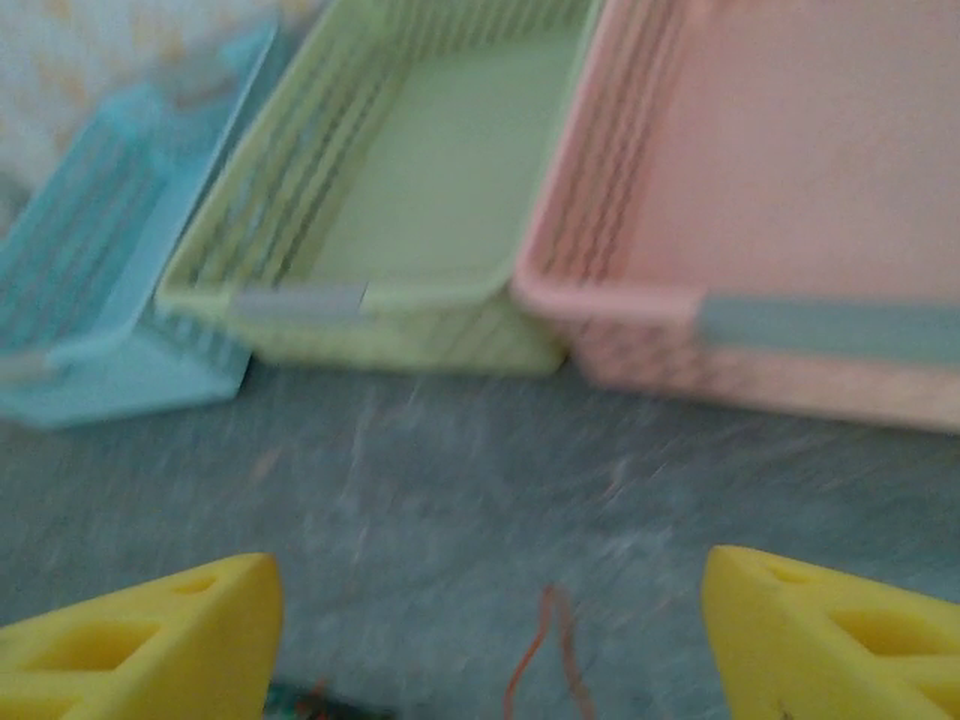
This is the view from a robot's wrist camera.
Question: in the photo, which way should the gripper shift sideways to get out of the way of the pink basket at (744, 243)?
Answer: Left.

Question: To bring the pink basket at (744, 243) to the yellow basket at (354, 236), should the robot move it toward the left or the right side of the image?
Answer: Left.

Question: Robot gripper question: is the blue basket at (87, 348) more than 0.47 m from the fingertips in a straight line?
Answer: No.

Question: Would advancing the gripper 0.29 m along its pointing direction leave the fingertips short of the point level with the pink basket at (744, 243)?
Answer: No.

Question: Which is it for the pink basket at (744, 243) to reach the yellow basket at (354, 236): farther from the camera, or closer to it?
Answer: Farther.

